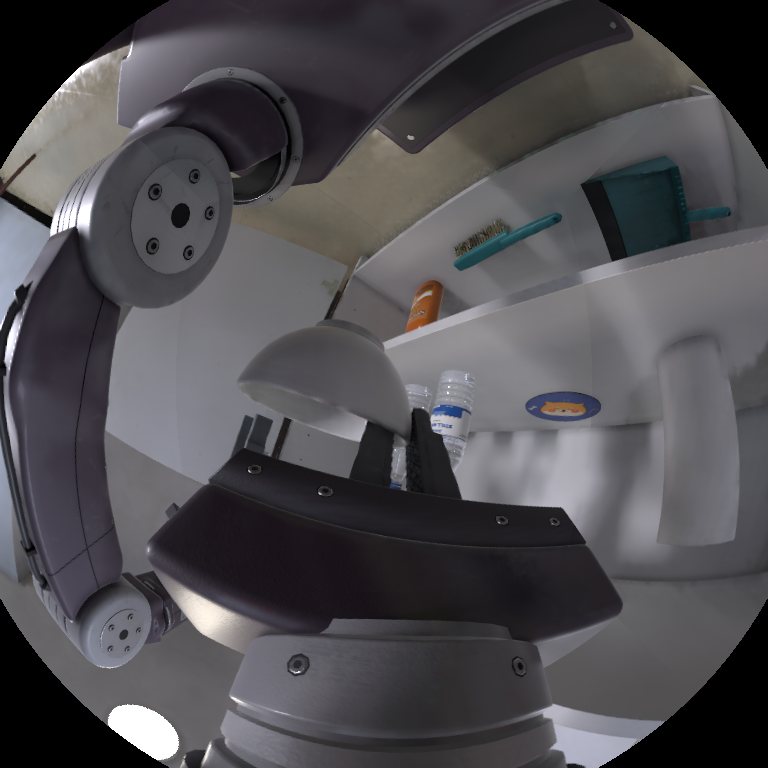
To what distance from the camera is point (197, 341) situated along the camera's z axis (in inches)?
21.47

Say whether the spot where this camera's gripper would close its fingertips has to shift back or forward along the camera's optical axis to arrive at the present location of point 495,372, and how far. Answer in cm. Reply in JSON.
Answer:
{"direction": "forward", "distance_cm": 21.0}

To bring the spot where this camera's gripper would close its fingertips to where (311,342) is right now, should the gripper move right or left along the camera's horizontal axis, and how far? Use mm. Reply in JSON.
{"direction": "left", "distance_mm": 47}

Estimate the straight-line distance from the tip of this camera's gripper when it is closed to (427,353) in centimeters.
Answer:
23.6

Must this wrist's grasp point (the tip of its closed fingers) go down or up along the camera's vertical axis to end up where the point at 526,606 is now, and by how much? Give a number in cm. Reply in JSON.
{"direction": "down", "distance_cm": 2.0}

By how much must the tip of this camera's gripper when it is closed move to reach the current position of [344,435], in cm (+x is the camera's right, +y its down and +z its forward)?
(-4.4, 1.7, 2.9)

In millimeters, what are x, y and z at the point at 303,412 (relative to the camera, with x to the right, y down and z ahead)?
(-66, 23, 209)

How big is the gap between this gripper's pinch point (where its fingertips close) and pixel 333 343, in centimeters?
8.0

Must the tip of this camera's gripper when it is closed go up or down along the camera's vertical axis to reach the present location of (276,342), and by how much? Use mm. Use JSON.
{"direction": "up", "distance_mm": 48}

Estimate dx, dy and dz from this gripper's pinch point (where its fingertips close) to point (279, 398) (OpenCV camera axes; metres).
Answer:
(-0.093, -0.014, 0.011)

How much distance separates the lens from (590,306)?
20.5cm

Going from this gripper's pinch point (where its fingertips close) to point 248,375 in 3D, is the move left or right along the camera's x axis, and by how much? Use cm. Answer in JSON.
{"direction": "left", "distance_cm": 7.9}

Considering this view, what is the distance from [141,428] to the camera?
44.2cm

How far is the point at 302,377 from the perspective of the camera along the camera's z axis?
112 mm

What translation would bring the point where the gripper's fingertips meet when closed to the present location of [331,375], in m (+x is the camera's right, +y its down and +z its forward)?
(-0.035, -0.029, -0.068)

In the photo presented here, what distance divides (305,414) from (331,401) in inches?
4.32

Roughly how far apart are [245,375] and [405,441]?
9.3cm

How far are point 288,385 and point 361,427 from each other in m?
0.108

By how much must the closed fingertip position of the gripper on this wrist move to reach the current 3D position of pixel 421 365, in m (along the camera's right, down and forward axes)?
(0.052, -0.057, 0.262)

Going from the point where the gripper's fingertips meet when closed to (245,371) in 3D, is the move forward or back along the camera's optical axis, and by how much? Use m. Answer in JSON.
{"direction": "back", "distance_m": 0.058}
